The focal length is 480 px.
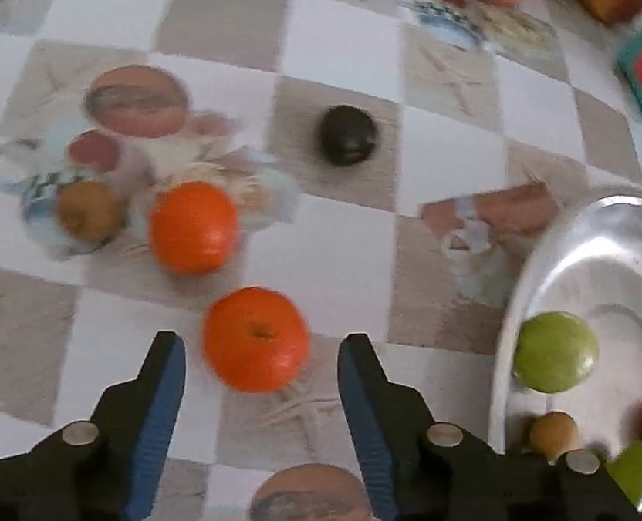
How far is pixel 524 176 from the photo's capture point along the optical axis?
252 mm

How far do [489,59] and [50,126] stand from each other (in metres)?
0.256

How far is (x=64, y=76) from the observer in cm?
19.8

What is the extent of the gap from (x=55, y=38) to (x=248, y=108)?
0.113 meters

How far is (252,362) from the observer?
0.162 meters

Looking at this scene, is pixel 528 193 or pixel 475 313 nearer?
pixel 475 313

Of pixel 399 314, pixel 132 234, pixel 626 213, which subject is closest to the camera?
pixel 132 234

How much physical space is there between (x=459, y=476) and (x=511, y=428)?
0.167 m

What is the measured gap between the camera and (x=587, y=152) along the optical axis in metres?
0.271

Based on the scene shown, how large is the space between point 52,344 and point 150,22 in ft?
0.557

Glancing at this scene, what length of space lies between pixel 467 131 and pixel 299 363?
0.159m

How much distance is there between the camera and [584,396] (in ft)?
0.752

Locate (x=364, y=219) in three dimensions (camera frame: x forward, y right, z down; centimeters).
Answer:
(22.0, 2.0, -1.9)

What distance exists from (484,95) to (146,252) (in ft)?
0.681

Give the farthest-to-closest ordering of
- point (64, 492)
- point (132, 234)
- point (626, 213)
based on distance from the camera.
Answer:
1. point (626, 213)
2. point (132, 234)
3. point (64, 492)

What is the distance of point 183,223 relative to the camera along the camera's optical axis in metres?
0.167

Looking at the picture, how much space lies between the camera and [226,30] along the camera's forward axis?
0.738ft

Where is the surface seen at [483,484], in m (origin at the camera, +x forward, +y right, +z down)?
(0.069, 0.028, 0.037)

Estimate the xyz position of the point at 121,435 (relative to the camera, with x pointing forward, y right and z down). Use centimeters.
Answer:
(7.8, -3.6, 3.3)

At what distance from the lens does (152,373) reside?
0.097 m

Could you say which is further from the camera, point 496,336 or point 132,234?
point 496,336

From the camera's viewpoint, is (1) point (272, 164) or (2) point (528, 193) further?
(2) point (528, 193)

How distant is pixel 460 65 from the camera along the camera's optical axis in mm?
259
